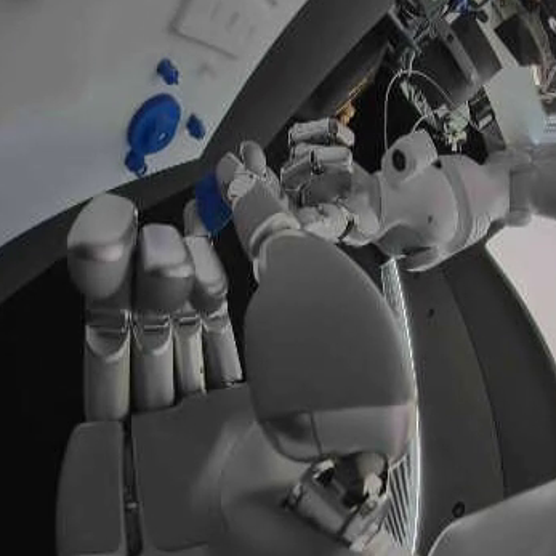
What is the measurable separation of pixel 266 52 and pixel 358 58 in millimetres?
1100

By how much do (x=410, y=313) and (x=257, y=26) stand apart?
2469 millimetres

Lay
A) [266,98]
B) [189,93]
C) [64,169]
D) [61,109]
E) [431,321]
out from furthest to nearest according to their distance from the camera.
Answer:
[431,321] > [266,98] > [189,93] > [64,169] > [61,109]

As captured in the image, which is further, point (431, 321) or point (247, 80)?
point (431, 321)

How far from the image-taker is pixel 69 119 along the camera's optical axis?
0.284 feet

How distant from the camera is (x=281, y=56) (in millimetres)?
266

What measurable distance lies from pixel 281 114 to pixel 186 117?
37.3cm

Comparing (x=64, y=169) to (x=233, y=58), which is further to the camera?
(x=233, y=58)

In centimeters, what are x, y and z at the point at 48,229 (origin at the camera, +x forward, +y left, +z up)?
(13.7, 23.2, 3.7)

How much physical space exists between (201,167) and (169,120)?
9.00 inches

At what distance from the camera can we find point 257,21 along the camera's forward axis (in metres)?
0.160

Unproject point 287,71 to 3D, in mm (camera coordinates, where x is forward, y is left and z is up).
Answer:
(326, -29, 299)

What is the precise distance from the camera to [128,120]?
0.141m

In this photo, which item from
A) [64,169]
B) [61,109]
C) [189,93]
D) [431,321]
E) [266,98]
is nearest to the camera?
[61,109]

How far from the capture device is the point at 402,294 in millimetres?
2289

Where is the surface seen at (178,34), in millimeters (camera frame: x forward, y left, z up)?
(112, 70, 151)

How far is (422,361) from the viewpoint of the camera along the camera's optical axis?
176.4cm

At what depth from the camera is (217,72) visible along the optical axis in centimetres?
19.0

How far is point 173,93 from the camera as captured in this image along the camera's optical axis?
16.3 cm

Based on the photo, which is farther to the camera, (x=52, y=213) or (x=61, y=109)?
(x=52, y=213)

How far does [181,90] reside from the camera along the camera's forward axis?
170 millimetres

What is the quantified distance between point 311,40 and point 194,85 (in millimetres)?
246

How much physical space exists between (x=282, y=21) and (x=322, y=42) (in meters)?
0.187
